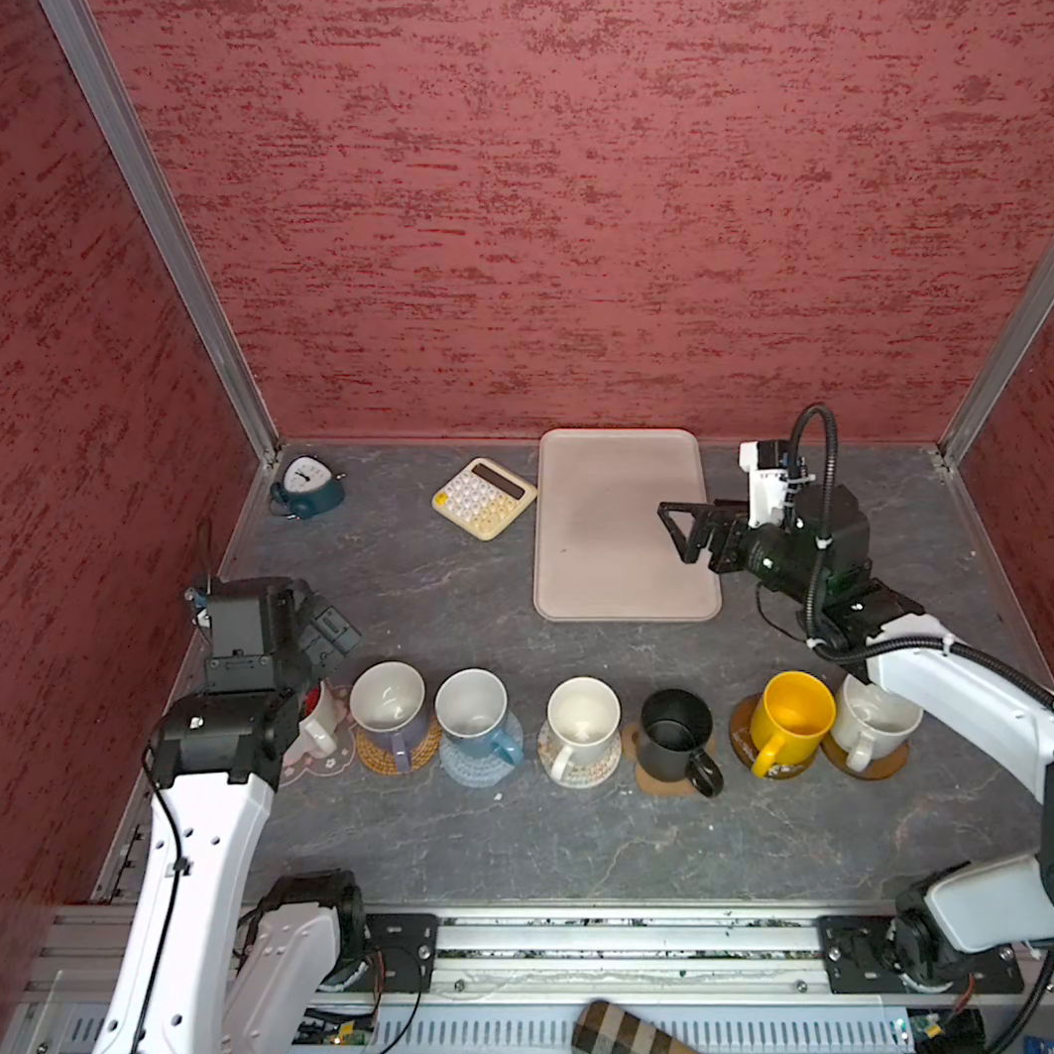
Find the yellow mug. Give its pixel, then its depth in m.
(791, 716), 0.900 m
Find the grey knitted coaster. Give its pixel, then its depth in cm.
(490, 770), 88.3 cm
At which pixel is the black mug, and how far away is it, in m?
(674, 724), 0.901 m
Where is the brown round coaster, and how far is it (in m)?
(880, 769), 0.869 m
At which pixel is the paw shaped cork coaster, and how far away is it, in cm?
(649, 787), 87.1 cm
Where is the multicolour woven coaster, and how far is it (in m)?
(580, 773), 0.875 m
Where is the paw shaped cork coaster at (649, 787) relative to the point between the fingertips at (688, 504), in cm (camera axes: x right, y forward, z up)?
-4.2, 3.1, -34.4
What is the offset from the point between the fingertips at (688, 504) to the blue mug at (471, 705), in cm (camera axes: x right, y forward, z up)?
-26.1, 4.7, -24.8
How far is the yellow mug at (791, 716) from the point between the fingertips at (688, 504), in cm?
30.5
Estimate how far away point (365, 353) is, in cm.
112.7
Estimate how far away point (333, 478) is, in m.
1.134
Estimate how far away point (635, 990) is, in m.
0.747
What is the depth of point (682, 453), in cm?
123.3
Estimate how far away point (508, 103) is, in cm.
83.2
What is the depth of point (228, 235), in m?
0.979
